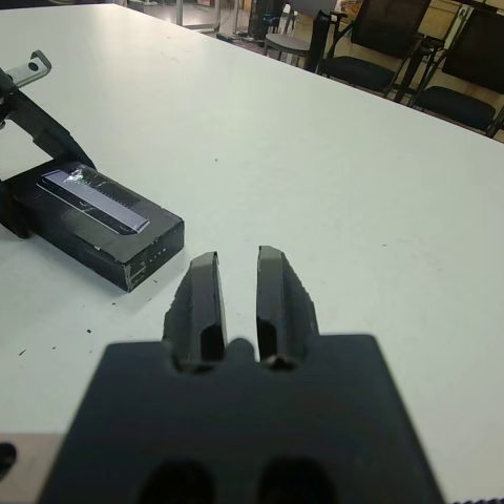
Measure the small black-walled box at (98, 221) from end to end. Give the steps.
Physical size ≈ 12.3 cm
Endpoints: (20, 174), (166, 262)
Apparent size = √((166 − 20)² + (262 − 174)²) = 170 px
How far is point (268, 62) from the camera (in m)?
0.61
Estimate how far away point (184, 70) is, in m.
0.50
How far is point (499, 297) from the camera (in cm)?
24.8
